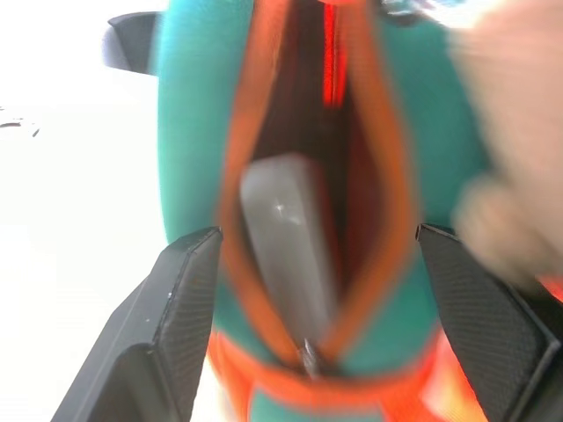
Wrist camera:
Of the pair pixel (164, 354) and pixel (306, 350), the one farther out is pixel (306, 350).
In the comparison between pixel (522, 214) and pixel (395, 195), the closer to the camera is pixel (522, 214).
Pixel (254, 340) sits 112 mm from the camera.
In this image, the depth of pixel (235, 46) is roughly 82 mm.
